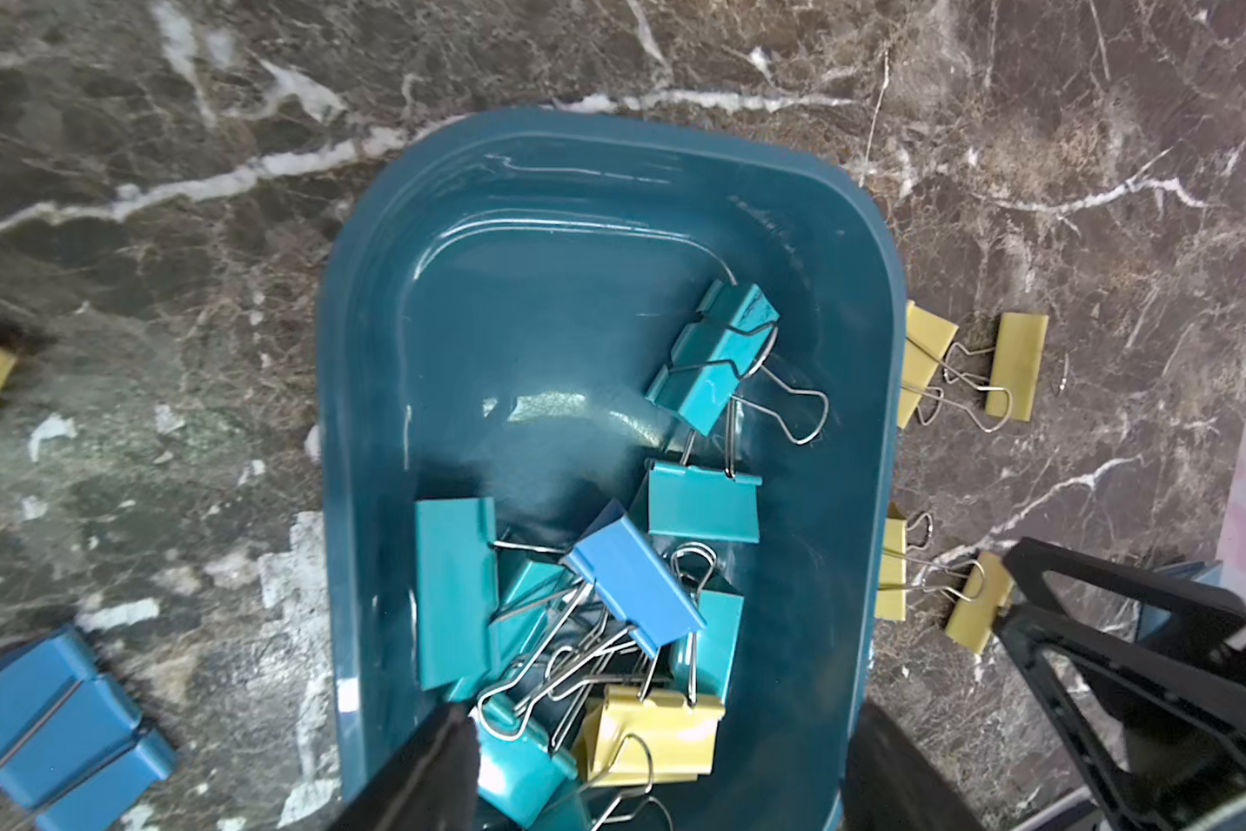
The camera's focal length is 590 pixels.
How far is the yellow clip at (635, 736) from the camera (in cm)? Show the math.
True size ≈ 5.3 cm
Opposite edges: (579, 736), (714, 736)
Apparent size = 714 - 579 = 135 px
Distance = focal length * true size / apparent size = 590 * 5.3 / 135 = 23.2 cm
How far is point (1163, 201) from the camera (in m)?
0.35
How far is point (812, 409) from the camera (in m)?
0.22
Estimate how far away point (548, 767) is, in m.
0.21
